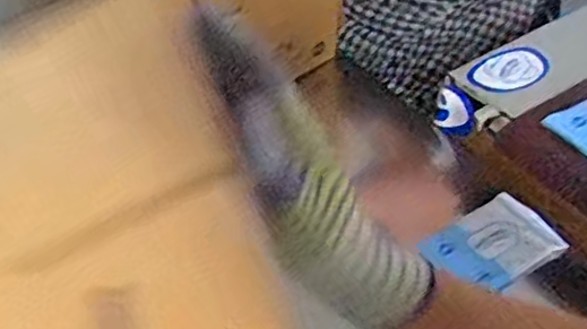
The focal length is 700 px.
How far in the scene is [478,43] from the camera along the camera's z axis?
1.12 metres

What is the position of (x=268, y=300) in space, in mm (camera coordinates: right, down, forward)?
(-7, 39, 198)

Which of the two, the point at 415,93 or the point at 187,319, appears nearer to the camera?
the point at 187,319

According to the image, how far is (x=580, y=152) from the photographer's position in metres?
0.69

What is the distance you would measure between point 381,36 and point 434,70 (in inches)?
4.09

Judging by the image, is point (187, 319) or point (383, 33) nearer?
point (187, 319)

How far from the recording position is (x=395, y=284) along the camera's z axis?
0.34 m

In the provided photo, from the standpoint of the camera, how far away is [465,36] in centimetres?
110.4

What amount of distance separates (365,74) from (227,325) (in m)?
0.94

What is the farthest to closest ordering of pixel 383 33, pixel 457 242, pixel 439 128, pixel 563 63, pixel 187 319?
pixel 563 63, pixel 383 33, pixel 439 128, pixel 457 242, pixel 187 319

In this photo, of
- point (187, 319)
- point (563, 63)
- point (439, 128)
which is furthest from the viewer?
point (563, 63)

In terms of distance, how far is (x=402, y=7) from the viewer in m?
1.11

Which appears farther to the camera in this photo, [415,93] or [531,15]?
[531,15]

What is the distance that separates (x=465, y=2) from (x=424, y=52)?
0.399 ft

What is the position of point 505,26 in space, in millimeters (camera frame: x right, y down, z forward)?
(338, -220, 1117)

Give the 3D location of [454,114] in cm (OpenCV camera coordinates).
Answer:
(19.2, -6.0, 83.6)

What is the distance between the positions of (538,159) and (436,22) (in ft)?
1.31

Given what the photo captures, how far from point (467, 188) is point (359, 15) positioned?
347 millimetres

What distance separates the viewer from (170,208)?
0.22 meters

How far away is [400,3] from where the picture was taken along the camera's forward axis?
3.638 ft

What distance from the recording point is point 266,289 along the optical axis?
0.20 metres

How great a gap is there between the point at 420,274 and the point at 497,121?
447mm

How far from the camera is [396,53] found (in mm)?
1068
